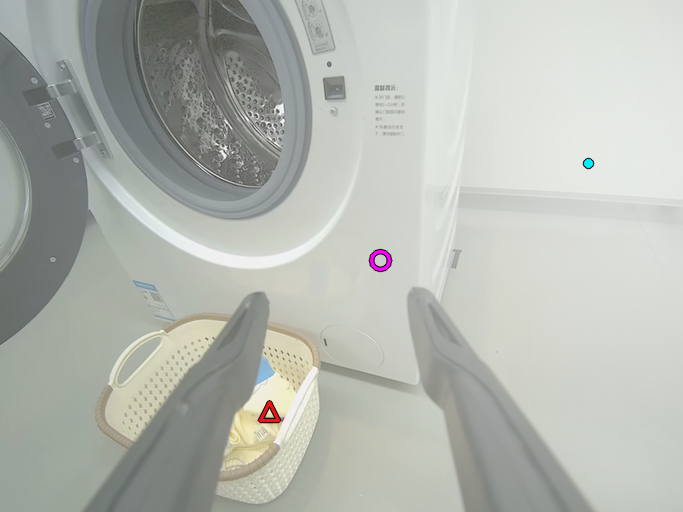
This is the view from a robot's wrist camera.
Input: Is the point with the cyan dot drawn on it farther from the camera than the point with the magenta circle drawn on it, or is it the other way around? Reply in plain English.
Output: My answer is the point with the cyan dot drawn on it.
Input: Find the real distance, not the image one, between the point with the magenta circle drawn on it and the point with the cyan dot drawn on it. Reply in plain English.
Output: About 75.4 centimeters, straight-line.
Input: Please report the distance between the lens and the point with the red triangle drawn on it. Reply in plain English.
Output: I'd estimate 46.7 centimeters.
